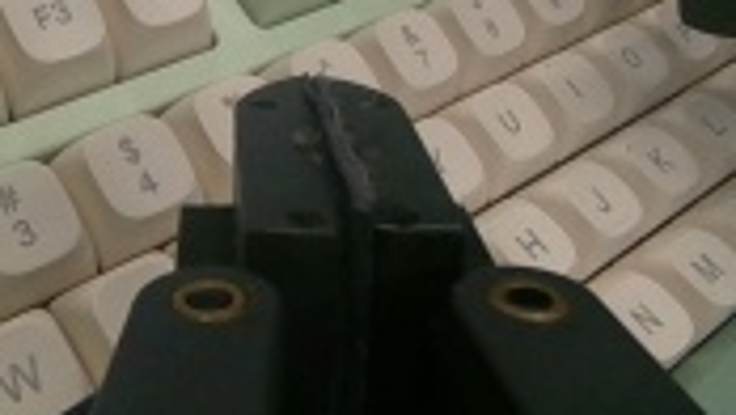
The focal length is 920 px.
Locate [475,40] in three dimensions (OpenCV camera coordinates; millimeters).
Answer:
(19, -30, 168)

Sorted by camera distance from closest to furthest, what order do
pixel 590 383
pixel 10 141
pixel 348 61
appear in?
1. pixel 590 383
2. pixel 10 141
3. pixel 348 61

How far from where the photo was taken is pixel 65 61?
129 millimetres

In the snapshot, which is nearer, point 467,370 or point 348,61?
point 467,370

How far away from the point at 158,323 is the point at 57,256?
0.05 meters

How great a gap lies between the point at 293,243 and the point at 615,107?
11.8 cm

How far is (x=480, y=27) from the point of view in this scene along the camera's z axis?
0.17 meters

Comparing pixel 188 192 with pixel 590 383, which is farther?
pixel 188 192

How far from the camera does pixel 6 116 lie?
0.13 meters

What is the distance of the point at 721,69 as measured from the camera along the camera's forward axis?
20.6cm

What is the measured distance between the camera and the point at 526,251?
0.499ft

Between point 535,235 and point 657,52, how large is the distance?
0.06 m

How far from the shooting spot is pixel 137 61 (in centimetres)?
14.0

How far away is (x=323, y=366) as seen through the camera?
0.258 feet

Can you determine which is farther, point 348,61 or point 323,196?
point 348,61

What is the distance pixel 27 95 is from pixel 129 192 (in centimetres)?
2.2

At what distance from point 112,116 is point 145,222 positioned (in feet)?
0.07

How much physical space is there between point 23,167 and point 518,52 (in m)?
0.10

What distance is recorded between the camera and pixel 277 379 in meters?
0.07

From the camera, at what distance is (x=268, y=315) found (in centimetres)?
7.1

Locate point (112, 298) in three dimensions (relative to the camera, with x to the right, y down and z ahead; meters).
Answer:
(-0.034, 0.012, 0.118)

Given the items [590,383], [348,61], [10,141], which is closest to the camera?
[590,383]

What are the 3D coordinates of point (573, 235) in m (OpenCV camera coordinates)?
(0.033, 0.004, 0.158)
